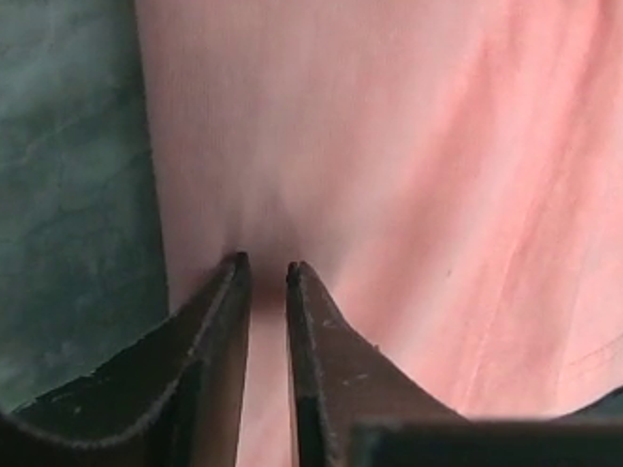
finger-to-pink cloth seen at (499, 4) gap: 7.4 cm
